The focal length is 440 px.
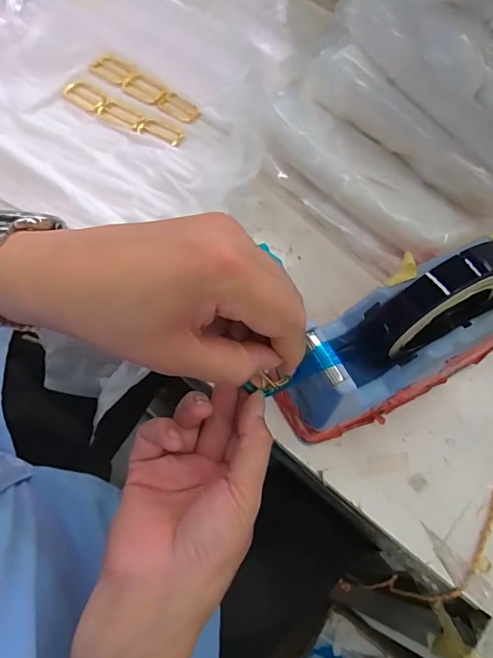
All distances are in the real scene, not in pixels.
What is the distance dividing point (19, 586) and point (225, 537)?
0.381 ft

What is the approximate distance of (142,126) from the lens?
0.488 meters

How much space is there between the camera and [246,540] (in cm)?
24.2

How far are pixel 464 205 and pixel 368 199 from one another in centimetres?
7.9

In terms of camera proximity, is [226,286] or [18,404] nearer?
[226,286]

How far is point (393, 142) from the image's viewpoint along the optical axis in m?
0.396

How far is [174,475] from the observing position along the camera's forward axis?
289 millimetres

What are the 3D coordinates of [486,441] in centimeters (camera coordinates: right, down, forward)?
(19.5, 9.1, 35.0)

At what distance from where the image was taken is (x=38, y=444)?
416 millimetres

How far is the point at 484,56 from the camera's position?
27.9 centimetres

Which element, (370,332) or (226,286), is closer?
(226,286)

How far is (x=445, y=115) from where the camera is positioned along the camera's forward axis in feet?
1.080

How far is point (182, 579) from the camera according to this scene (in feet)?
0.716

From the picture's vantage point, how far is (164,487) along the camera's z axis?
28.5cm

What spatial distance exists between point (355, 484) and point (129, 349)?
211mm

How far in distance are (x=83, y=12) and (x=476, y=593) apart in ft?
2.201

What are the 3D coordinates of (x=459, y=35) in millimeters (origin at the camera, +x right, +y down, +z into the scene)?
(133, -182, 291)

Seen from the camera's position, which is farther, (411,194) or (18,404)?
(18,404)

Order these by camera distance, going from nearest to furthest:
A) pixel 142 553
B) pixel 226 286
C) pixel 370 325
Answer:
pixel 226 286, pixel 142 553, pixel 370 325

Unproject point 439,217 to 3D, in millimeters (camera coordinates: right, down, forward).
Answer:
(158, -90, 370)

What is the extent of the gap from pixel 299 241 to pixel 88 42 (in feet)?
1.080

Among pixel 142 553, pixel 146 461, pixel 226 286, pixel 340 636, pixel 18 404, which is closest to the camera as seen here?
pixel 226 286

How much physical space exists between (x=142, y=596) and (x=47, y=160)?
1.341 feet
